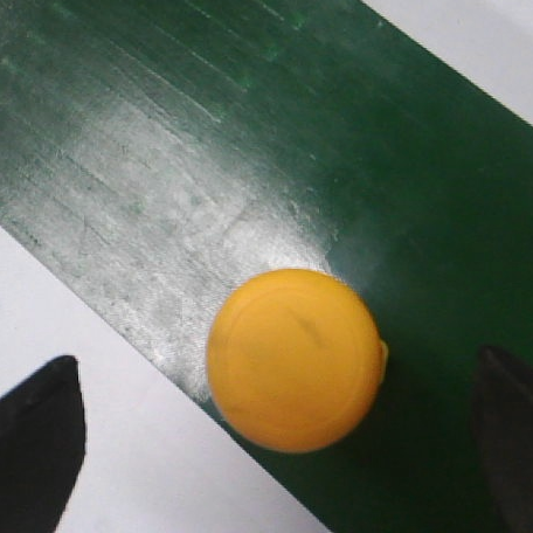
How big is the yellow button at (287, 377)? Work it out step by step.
Real size ≈ 3.7 cm
Edge pixels: (262, 446), (325, 275)
Size in pixels = √((325 - 262)² + (446 - 275)²) = 182 px
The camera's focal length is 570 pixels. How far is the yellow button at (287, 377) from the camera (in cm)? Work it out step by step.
Distance from the camera = focal length × real size / size in pixels = 570 × 3.7 / 182 = 11.6 cm
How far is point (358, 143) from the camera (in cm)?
20.2
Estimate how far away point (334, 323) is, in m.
0.12
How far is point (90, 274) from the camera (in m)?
0.20
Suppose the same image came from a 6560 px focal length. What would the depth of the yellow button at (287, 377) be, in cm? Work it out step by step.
Distance from the camera = focal length × real size / size in pixels = 6560 × 3.7 / 182 = 133.4 cm
